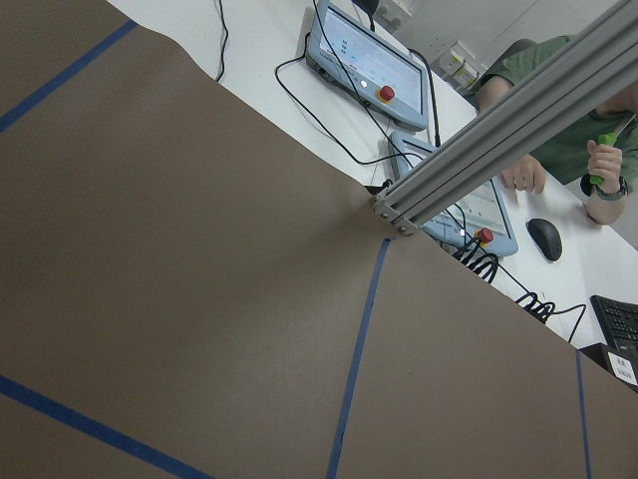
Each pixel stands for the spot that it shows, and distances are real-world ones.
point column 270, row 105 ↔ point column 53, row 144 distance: 41.6 cm
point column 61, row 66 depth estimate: 45.7 cm
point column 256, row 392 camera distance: 41.4 cm
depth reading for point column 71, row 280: 37.0 cm
